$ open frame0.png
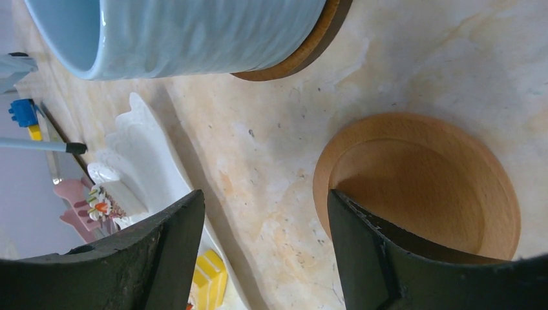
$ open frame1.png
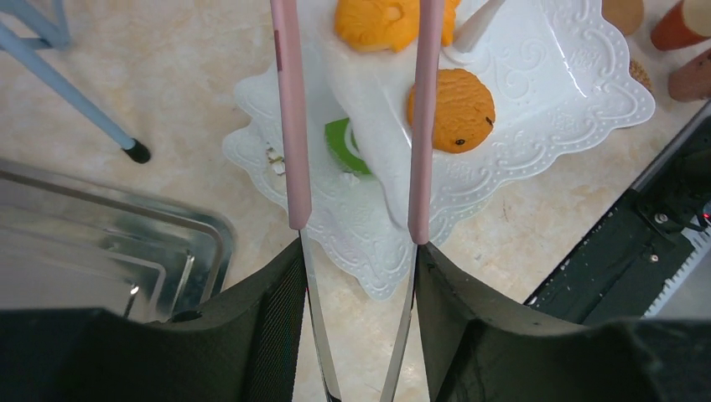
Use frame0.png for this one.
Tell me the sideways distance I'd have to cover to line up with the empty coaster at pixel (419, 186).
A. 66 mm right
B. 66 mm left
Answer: A.
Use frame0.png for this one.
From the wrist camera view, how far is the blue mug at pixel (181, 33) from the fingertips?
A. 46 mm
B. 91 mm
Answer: B.
